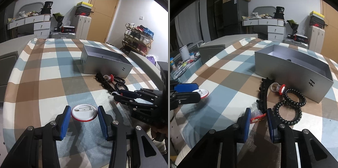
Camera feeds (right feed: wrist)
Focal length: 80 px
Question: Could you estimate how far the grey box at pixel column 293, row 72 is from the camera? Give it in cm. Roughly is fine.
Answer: 14

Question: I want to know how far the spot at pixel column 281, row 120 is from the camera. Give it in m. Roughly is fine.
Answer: 0.11

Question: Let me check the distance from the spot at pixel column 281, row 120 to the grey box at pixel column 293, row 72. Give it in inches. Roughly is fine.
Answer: 4

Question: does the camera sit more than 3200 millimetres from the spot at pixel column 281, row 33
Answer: No.

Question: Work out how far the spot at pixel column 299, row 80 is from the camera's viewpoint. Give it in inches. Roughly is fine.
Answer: 6

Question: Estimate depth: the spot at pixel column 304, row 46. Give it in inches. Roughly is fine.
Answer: 41

